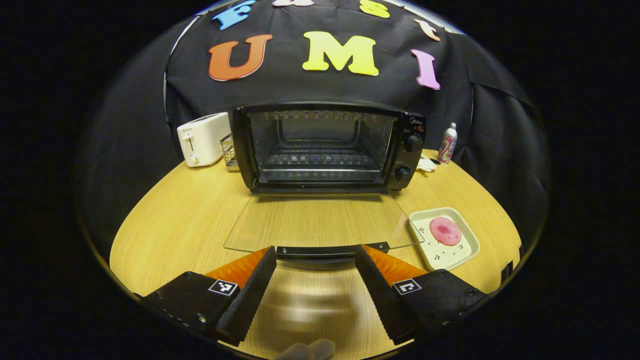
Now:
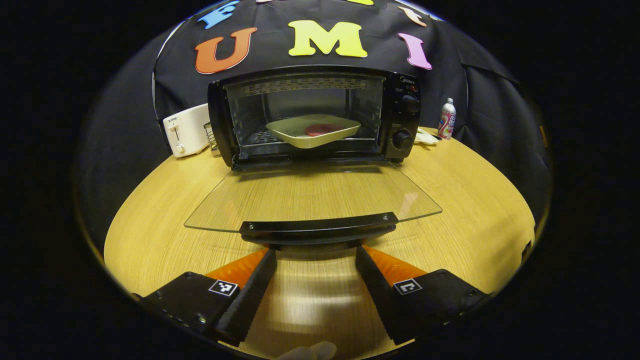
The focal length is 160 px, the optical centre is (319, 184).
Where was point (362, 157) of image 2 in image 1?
[367, 187]
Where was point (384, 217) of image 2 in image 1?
[380, 245]
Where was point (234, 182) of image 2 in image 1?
[253, 202]
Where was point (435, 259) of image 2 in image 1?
hidden
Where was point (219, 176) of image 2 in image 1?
[237, 194]
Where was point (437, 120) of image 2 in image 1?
[438, 142]
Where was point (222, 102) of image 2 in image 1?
[245, 129]
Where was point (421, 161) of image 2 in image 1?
[417, 188]
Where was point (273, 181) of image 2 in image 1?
[289, 204]
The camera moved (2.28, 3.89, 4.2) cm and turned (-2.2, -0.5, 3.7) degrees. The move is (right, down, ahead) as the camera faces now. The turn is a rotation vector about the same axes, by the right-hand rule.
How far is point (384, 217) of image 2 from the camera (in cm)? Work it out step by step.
In image 1: (380, 245)
Lens distortion: too large to triangulate
Depth ≈ 11.8 cm
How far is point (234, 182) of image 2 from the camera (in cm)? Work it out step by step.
In image 1: (253, 202)
Lens distortion: too large to triangulate
Depth ≈ 23.8 cm
